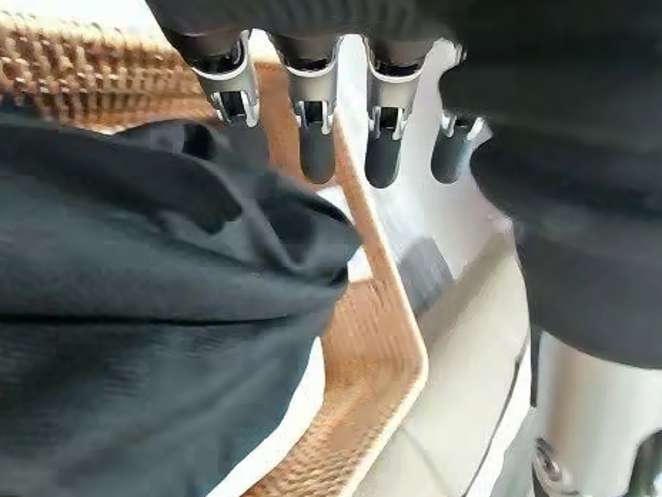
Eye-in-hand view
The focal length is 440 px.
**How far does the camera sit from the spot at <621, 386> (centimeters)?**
6.7 centimeters.

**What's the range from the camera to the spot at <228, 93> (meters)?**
0.145 meters.

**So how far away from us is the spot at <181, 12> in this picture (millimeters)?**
88 millimeters.

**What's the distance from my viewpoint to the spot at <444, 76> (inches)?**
2.6 inches.

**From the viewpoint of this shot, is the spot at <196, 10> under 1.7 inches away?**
No.

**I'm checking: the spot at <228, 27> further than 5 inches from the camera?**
No.

